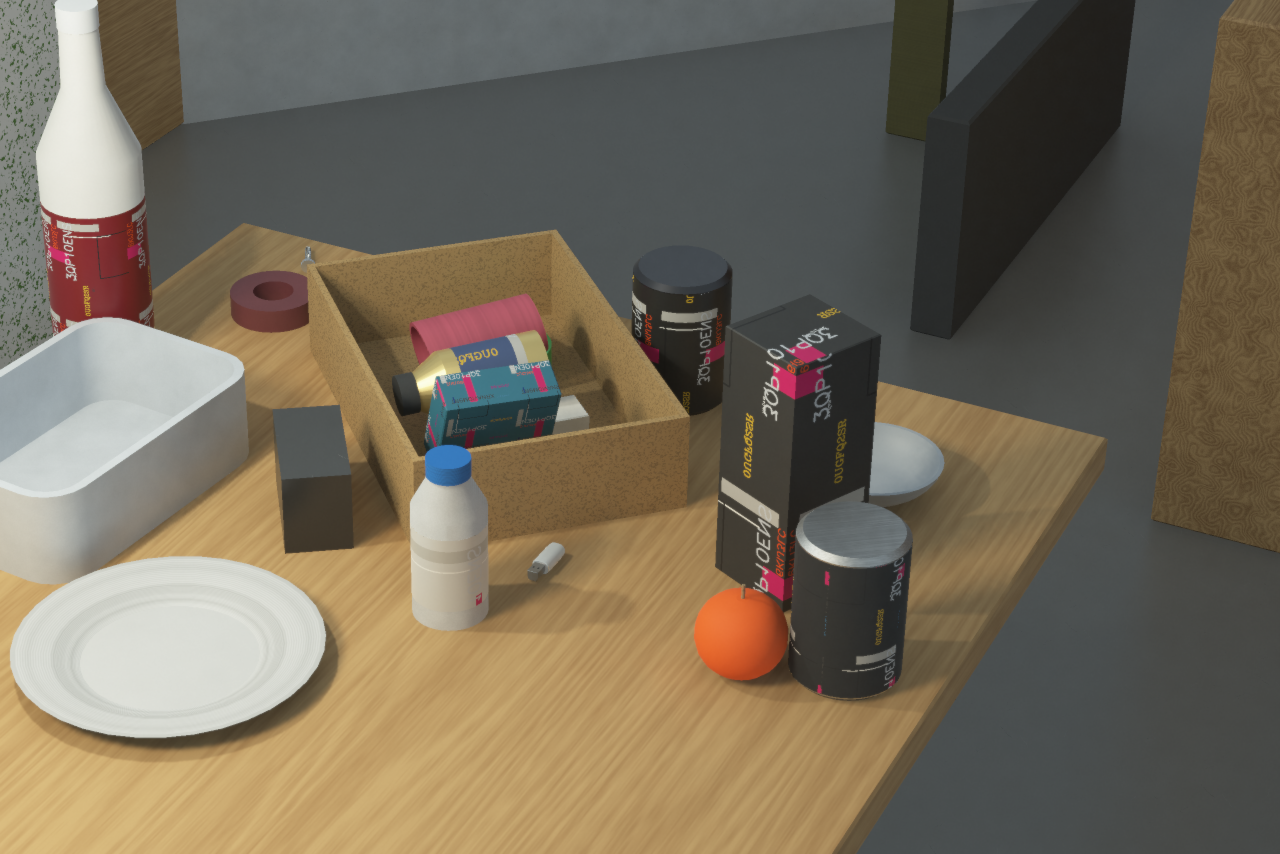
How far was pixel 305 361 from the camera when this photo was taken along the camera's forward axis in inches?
85.80

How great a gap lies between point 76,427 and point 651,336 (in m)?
0.429

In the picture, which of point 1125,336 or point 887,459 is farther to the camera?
point 1125,336

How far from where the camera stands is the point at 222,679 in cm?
181.7

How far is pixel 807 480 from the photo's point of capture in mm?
1858

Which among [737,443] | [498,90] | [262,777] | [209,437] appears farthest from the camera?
[498,90]

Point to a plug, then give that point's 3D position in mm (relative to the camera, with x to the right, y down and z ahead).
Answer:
(545,561), at (-65, 92, 1931)

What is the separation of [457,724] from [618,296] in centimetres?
250.6

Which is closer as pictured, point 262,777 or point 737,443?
point 262,777

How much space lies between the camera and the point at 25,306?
2.419 metres

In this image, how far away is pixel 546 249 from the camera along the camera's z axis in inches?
87.22

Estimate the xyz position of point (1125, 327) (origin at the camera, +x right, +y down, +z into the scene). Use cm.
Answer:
(72.4, -14.8, 421.6)

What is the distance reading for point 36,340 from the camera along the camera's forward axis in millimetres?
2447

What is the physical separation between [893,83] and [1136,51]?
61.3 centimetres

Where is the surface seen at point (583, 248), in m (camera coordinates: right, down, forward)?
(-0.088, -0.277, 4.395)

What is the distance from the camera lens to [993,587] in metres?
1.934

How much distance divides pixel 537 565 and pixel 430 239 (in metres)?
2.523

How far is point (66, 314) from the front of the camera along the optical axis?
209.6cm
